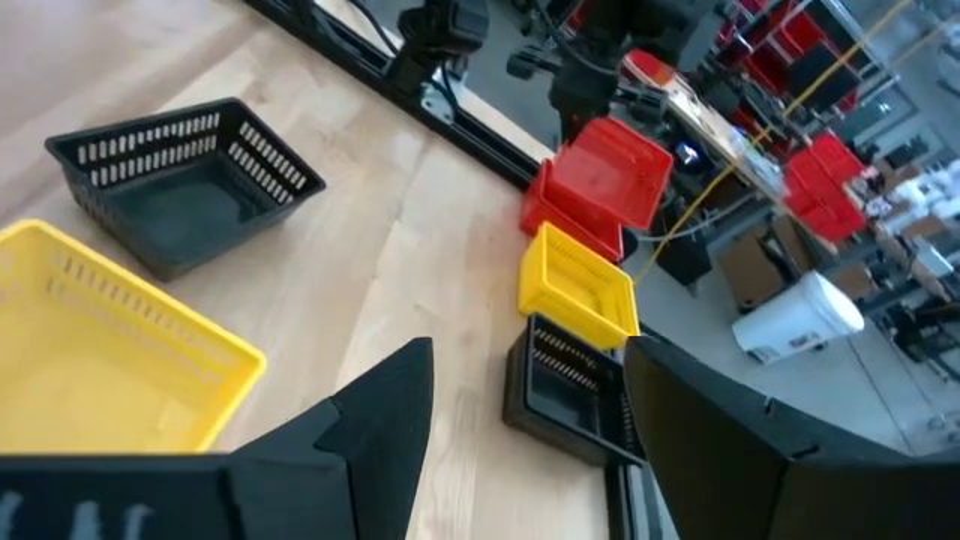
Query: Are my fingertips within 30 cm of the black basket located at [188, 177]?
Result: No
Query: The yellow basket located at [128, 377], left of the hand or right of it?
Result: Left
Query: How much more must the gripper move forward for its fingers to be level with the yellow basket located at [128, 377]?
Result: Roughly 15.8 cm
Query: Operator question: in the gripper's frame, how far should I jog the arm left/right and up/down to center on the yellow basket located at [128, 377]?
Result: Left by 23.0 cm; down by 10.9 cm
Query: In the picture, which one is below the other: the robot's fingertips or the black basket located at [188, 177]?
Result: The robot's fingertips
